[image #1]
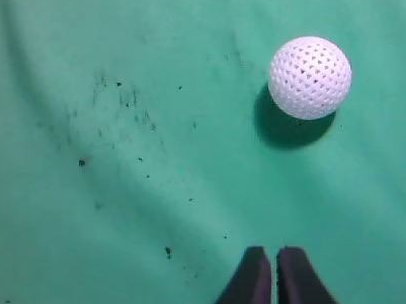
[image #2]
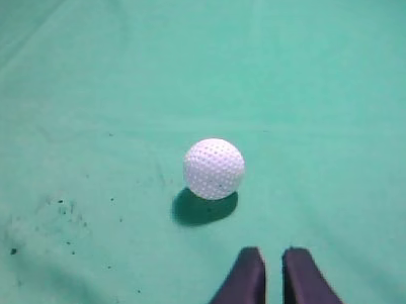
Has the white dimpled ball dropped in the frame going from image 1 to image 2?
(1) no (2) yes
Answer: (2) yes
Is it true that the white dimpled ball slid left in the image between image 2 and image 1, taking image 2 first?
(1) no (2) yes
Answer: (1) no
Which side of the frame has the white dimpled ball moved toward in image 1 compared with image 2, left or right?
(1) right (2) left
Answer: (1) right
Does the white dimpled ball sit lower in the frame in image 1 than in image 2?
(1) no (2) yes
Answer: (1) no
